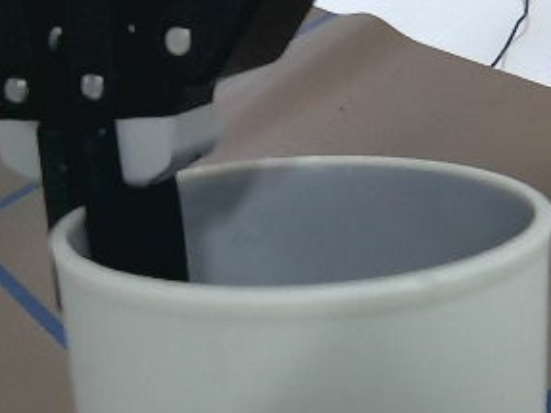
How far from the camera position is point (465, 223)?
0.187 meters

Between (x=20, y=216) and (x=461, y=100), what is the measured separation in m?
0.348

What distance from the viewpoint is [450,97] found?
0.700m

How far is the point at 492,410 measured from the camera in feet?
0.485

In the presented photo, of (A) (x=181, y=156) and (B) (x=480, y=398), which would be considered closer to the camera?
(B) (x=480, y=398)

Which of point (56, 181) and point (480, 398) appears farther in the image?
point (56, 181)

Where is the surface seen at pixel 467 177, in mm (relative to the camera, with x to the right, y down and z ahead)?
(39, -6, 185)

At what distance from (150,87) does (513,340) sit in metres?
0.080

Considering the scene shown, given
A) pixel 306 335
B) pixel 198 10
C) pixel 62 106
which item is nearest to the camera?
pixel 306 335

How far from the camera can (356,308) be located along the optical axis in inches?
5.14

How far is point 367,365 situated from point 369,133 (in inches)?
21.65

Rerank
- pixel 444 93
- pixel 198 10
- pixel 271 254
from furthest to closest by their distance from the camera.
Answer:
pixel 444 93
pixel 271 254
pixel 198 10

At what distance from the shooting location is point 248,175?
0.205 m

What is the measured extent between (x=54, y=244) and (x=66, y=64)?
0.037 metres

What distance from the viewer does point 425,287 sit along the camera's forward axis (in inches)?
5.23

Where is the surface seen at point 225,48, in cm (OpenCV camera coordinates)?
(-0.9, -2.8, 15.8)

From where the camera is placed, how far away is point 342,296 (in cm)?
13.0

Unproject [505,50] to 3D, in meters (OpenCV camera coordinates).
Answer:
(0.244, -0.165, 0.944)

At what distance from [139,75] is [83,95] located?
0.042 ft

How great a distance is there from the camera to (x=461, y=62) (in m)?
0.736

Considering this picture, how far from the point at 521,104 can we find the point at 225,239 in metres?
0.519

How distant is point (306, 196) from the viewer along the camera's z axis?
0.665 feet

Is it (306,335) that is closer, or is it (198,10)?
(306,335)
